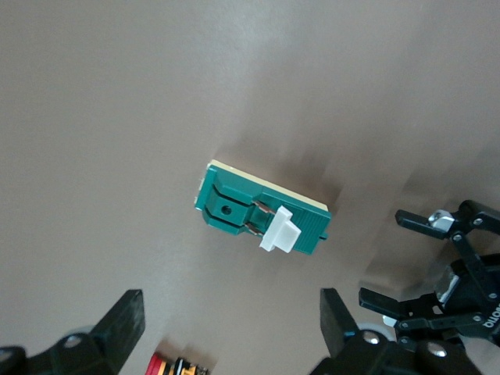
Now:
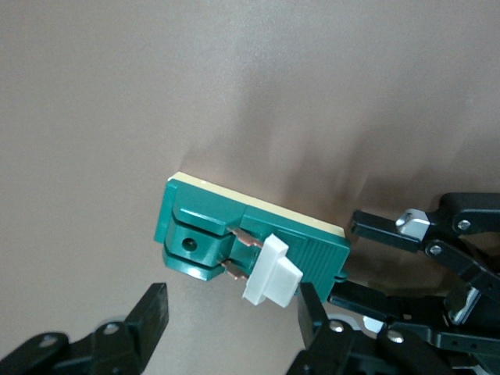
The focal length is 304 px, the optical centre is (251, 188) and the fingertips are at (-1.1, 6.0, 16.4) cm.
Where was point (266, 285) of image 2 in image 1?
[276, 238]
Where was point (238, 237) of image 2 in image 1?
[259, 206]
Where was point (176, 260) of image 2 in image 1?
[215, 220]
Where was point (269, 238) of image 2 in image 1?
[280, 208]
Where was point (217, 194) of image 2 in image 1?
[242, 177]
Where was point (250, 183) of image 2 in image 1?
[264, 170]
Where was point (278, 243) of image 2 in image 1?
[286, 211]
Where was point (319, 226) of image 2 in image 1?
[311, 203]
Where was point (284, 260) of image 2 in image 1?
[289, 222]
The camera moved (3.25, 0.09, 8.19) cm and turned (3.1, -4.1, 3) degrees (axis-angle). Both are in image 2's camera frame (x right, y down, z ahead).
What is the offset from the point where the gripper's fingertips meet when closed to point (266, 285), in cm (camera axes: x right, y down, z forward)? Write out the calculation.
In image 1: (276, 238)
Lens distortion: small
Corrected for the turn = (276, 238) rotated by (-3.1, 4.1, -3) degrees = (302, 254)
Shift in x = 302 - 266 = 36 px
Pixels from centre = 302 - 251 = 51 px
Depth = (focal length · move right - pixels from centre · move ahead) / shift = (304 · 3.25 - 51 · 8.19) / 36 = (988 - 417.69) / 36 = 570.31 / 36 = 15.8 cm
Right of the camera = (x - centre x) · depth / focal length = (266 - 251) · 15.8 / 304 = 0.8 cm
Down from the camera = (y - centre y) · depth / focal length = (285 - 188) · 15.8 / 304 = 5.0 cm
From the fingertips = (right, down, depth) - fingertips = (0.8, 5.0, 15.8) - (-1.1, 6.0, 16.4) = (1.9, -1.0, -0.6) cm
Between the fingers? yes
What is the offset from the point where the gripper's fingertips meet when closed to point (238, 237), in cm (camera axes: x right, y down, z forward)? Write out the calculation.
In image 1: (259, 206)
Lens distortion: small
Corrected for the turn = (259, 206) rotated by (-3.1, 4.1, -3) degrees = (282, 222)
Shift in x = 282 - 238 = 44 px
Pixels from centre = 282 - 251 = 31 px
Depth = (focal length · move right - pixels from centre · move ahead) / shift = (304 · 3.25 - 31 · 8.19) / 44 = (988 - 253.89) / 44 = 734.11 / 44 = 16.7 cm
Right of the camera = (x - centre x) · depth / focal length = (238 - 251) · 16.7 / 304 = -0.7 cm
Down from the camera = (y - centre y) · depth / focal length = (237 - 188) · 16.7 / 304 = 2.7 cm
From the fingertips = (right, down, depth) - fingertips = (-0.7, 2.7, 16.7) - (-1.1, 6.0, 16.4) = (0.4, -3.3, 0.3) cm
Between the fingers? no
